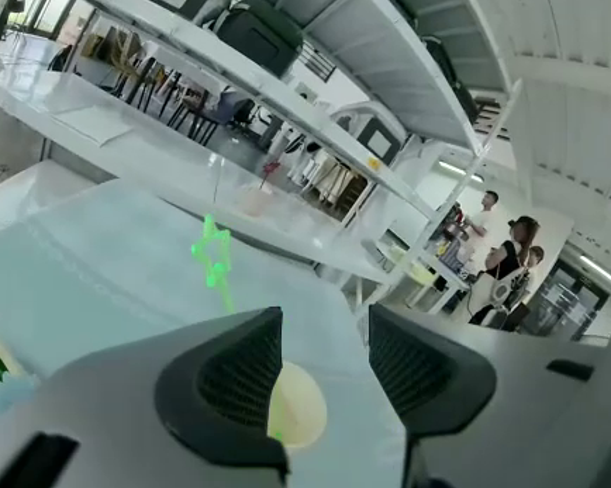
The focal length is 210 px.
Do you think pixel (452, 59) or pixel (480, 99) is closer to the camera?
Pixel (452, 59)
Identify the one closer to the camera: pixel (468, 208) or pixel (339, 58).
Pixel (339, 58)
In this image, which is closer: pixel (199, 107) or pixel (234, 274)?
Pixel (234, 274)
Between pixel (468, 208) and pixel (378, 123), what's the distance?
438.4 cm
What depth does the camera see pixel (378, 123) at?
76.5 cm
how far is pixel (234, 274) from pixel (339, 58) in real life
116.8 cm
